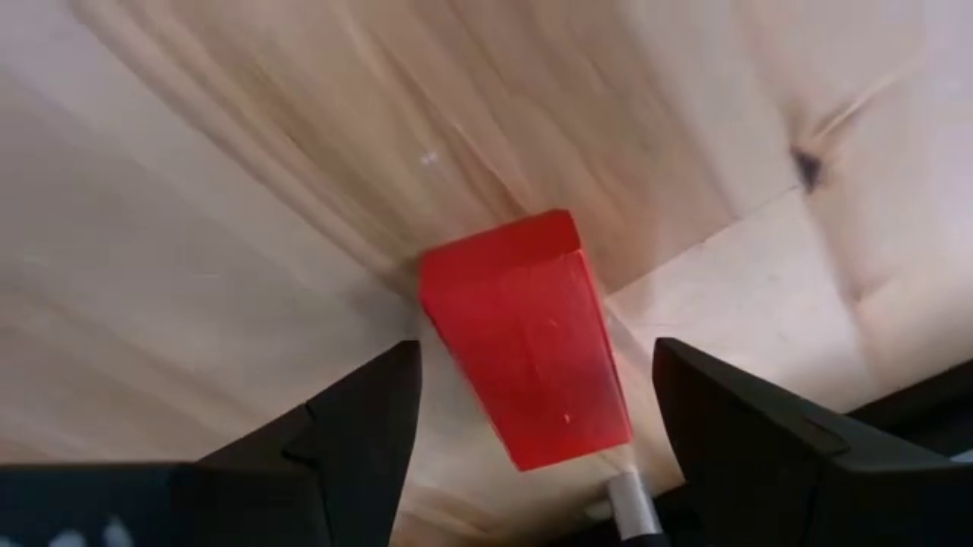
lens-to-red block distance: 94 mm
the red block - width: 29 mm
